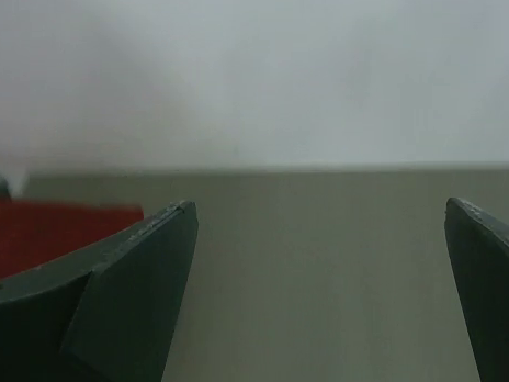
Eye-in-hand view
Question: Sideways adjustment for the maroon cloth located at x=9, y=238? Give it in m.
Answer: 0.313 metres left.

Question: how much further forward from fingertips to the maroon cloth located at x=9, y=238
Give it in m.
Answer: 0.127 metres.

